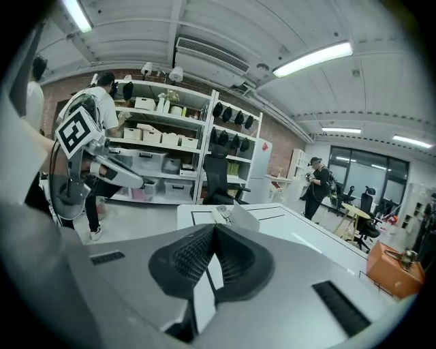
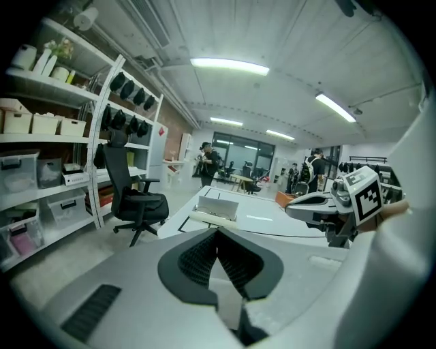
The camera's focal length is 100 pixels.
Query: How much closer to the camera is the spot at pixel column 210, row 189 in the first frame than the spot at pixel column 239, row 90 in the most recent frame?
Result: 97.0 centimeters.
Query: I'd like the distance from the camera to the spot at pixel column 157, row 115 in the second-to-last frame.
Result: Roughly 119.2 centimeters.
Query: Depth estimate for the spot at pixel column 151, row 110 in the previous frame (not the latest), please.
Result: Roughly 112.3 centimeters.
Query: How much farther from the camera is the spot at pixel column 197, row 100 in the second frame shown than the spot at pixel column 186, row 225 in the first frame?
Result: 271.0 centimeters.
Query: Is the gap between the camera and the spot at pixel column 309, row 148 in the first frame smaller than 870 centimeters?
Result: Yes.
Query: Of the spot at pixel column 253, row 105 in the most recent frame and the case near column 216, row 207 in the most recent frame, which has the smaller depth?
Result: The case near column 216, row 207 in the most recent frame.
